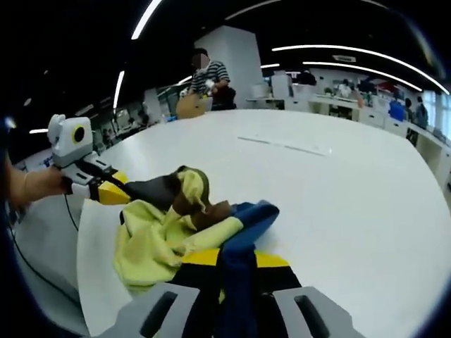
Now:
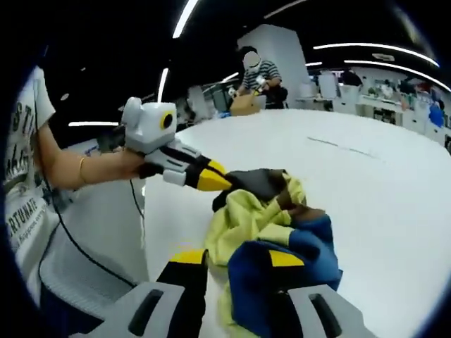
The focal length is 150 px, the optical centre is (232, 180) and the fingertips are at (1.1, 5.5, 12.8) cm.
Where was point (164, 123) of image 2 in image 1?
[75, 137]
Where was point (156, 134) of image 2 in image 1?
[70, 148]
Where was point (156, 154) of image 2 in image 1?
[70, 168]
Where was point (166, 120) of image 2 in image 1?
[77, 133]
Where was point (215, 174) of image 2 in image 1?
[115, 185]
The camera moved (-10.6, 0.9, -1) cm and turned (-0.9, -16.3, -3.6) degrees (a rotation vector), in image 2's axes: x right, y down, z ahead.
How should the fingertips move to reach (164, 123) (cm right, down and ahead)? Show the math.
In image 1: (75, 137)
Lens distortion: too large to triangulate
Depth by eye ≈ 18.7 cm
Right of the camera ≈ -9.7 cm
Down from the camera ≈ -8.2 cm
Offset = (right, down, depth) − fingertips = (-9.7, -8.2, 18.7) − (1.1, 5.5, 12.8) = (-10.8, -13.7, 5.9) cm
Is that point where the fingertips would close? no
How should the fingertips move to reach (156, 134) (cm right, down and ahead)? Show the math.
In image 1: (70, 148)
Lens distortion: too large to triangulate
Depth by eye ≈ 18.5 cm
Right of the camera ≈ -10.7 cm
Down from the camera ≈ -6.5 cm
Offset = (right, down, depth) − fingertips = (-10.7, -6.5, 18.5) − (1.1, 5.5, 12.8) = (-11.8, -12.0, 5.7) cm
Is that point where the fingertips would close? no
